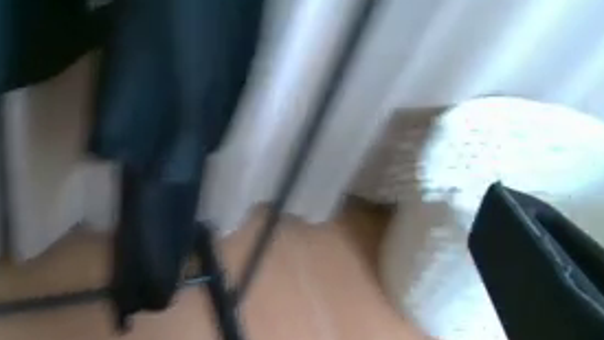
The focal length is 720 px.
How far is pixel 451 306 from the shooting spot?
1286mm

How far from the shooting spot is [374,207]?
5.145ft

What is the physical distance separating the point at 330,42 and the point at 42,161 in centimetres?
44.9

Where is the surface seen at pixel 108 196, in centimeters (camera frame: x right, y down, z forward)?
(-33.3, 4.4, 120.4)

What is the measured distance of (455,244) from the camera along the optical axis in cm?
119.5

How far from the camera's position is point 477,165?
1.341 m

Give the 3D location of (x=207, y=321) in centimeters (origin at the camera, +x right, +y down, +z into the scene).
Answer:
(-16.9, 27.2, 126.7)

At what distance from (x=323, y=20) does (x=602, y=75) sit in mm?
557

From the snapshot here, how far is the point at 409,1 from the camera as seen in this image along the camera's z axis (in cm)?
103.9

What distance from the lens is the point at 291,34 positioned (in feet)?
3.258

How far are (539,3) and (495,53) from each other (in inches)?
3.25

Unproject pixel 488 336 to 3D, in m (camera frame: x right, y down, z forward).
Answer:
(0.324, 0.299, 1.331)

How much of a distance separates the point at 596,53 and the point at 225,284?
0.697 m

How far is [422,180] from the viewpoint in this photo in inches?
49.83

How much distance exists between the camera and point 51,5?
0.585 metres

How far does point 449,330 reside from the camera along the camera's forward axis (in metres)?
1.333

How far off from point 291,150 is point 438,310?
407 millimetres

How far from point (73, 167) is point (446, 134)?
0.593 m
